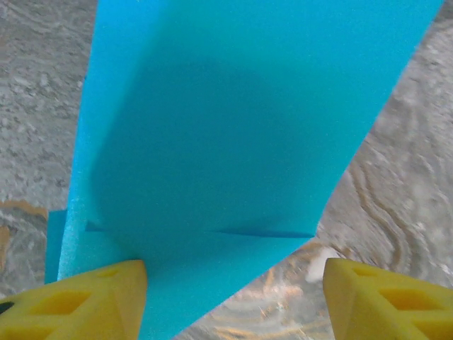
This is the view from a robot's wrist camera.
Q1. how far ahead along the gripper direction is the blue paper near <226, 142>
[metres] Format: JSON
A1. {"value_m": 0.013}

Q2. The blue paper near <226, 142>: lateral and vertical shift needed to align the TCP in metres? Format: JSON Count right and down as positive.
A2. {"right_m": -0.002, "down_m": -0.042}

